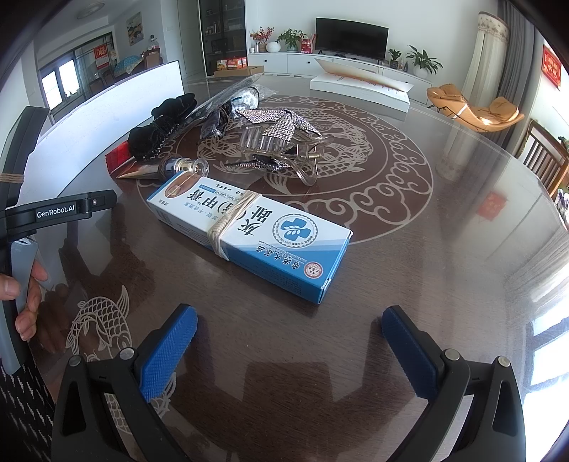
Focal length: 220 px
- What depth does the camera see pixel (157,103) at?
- Pixel (157,103) sits about 322mm away.
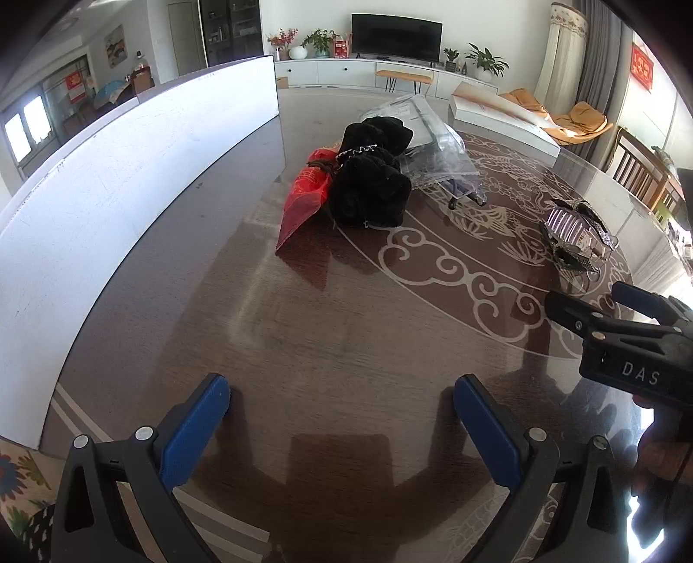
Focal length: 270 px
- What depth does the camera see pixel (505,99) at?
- Pixel (505,99) sits about 311mm away.
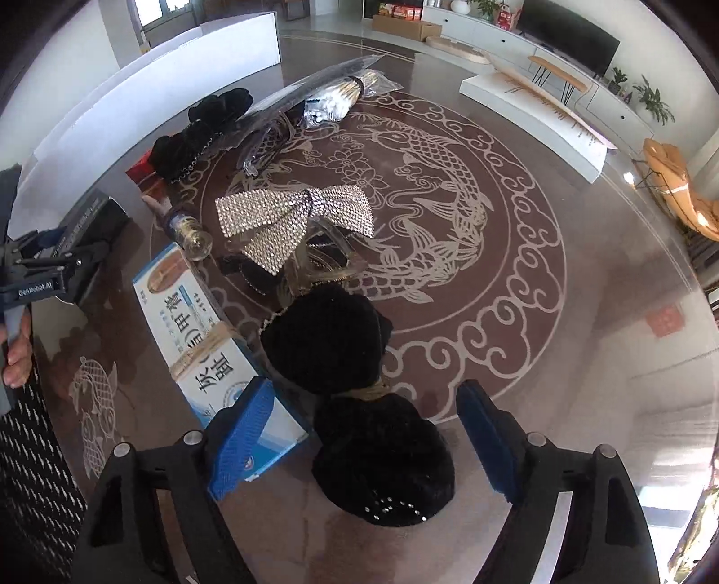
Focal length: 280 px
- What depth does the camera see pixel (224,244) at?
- Pixel (224,244) sits about 172mm away.
